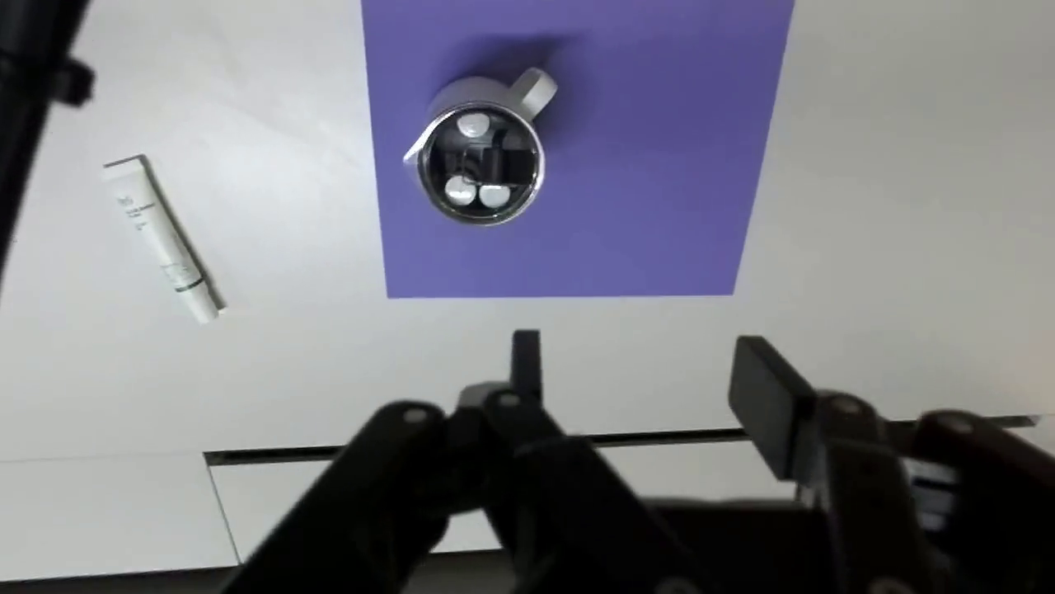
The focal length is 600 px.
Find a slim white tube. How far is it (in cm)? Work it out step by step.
Position in the image: (153, 228)
Edge pixels: (118, 162), (201, 323)
Span in pixels = √((201 − 118)² + (323 − 162)²) = 181 px
Real span ≈ 14.2 cm
Distance = focal length × real span ÷ span in pixels = 600 × 14.2 ÷ 181 = 47.1 cm
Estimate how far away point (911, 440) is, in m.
0.122
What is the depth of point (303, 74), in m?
0.453
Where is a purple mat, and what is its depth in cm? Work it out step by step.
Position in the image: (659, 190)
Edge pixels: (374, 149), (764, 149)
Span in pixels = 764 − 374 = 390 px
Real span ≈ 32.6 cm
Distance = focal length × real span ÷ span in pixels = 600 × 32.6 ÷ 390 = 50.2 cm
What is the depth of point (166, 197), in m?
0.487
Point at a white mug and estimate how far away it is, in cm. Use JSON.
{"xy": [451, 95], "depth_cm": 42.3}
